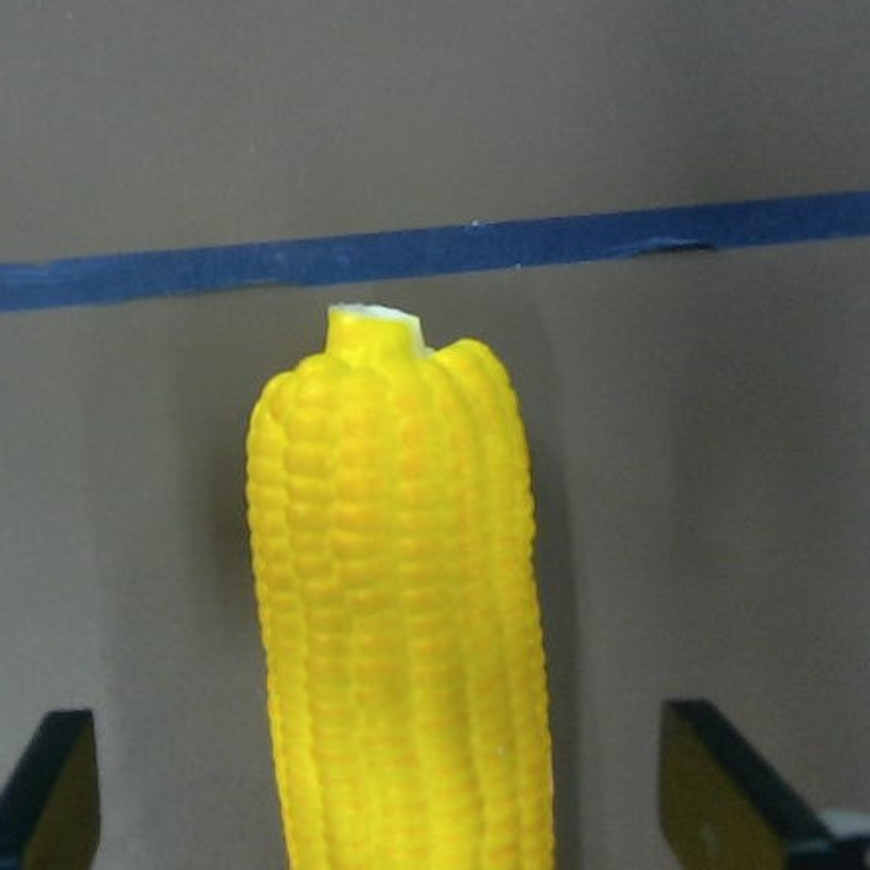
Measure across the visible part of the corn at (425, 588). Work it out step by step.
Real size: about 4.7 cm
Edges: (258, 601), (533, 580)
Size in the image = sqrt((533 - 258)^2 + (601 - 580)^2) = 276 px
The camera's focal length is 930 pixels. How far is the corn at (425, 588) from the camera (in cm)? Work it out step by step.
Distance = focal length * real size / size in the image = 930 * 4.7 / 276 = 15.8 cm
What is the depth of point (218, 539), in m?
0.187
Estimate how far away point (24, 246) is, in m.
0.184
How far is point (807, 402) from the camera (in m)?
0.198
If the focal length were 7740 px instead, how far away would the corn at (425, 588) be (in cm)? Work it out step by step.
Distance = focal length * real size / size in the image = 7740 * 4.7 / 276 = 131.8 cm
